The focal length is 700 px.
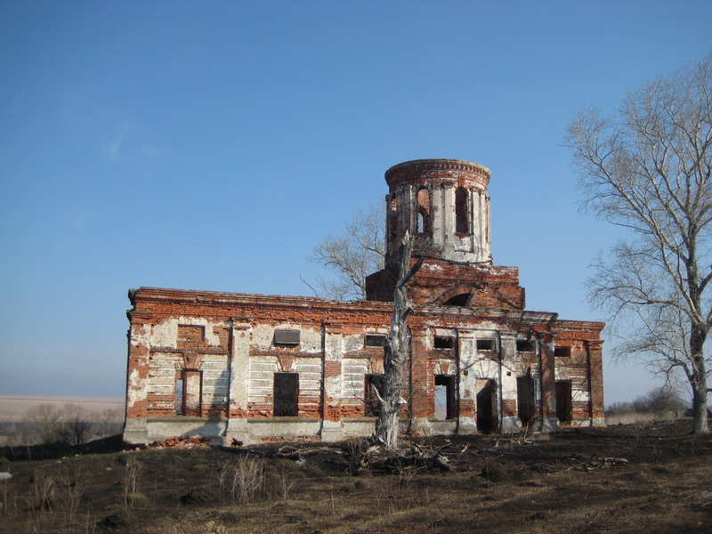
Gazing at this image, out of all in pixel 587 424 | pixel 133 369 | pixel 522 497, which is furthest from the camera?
pixel 587 424

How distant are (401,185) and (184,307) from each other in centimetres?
885

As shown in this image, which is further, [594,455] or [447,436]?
[447,436]

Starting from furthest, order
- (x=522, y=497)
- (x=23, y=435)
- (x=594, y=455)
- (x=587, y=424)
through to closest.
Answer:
(x=23, y=435)
(x=587, y=424)
(x=594, y=455)
(x=522, y=497)

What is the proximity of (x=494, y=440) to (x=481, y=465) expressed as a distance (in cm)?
452

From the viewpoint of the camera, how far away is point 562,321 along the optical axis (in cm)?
2409

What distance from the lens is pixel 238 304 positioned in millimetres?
20453

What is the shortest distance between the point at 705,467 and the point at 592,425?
945cm

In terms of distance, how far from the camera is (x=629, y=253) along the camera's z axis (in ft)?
71.9

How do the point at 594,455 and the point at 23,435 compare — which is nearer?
the point at 594,455

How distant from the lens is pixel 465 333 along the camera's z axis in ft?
74.6

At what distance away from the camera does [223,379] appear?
20.0 meters

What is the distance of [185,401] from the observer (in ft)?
68.3

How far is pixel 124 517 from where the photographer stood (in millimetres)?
10250

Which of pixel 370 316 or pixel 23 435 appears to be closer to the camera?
pixel 370 316

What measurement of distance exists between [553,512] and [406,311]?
7.72 metres

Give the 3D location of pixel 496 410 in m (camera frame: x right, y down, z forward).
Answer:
(4.55, 4.67, 22.84)

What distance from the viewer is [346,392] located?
21.2m

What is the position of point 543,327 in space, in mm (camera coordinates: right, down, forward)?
(6334, 2031, 23781)

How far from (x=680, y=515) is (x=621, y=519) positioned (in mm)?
835

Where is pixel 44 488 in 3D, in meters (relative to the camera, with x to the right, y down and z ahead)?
(-4.98, 3.54, 11.25)

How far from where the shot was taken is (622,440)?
20.0 m

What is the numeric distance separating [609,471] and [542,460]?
1.67m
